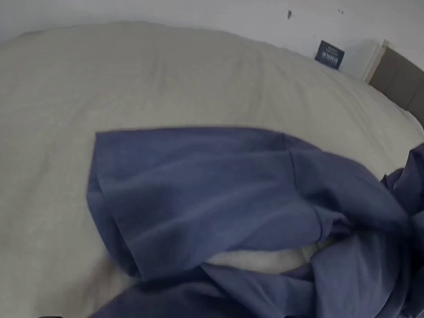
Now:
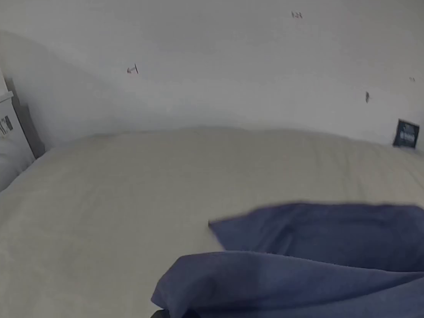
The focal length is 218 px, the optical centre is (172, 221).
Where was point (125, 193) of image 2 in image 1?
[46, 49]
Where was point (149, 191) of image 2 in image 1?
[67, 45]
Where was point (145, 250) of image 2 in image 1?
[56, 65]
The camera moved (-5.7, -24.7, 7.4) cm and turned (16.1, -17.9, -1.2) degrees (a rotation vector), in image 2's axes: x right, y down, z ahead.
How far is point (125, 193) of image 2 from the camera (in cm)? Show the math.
Same point in image 1: (46, 49)
Lens distortion: too large to triangulate
Estimated depth: about 49.1 cm
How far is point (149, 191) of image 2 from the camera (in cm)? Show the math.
Same point in image 1: (67, 45)
Lens distortion: too large to triangulate
Estimated depth: about 48.6 cm
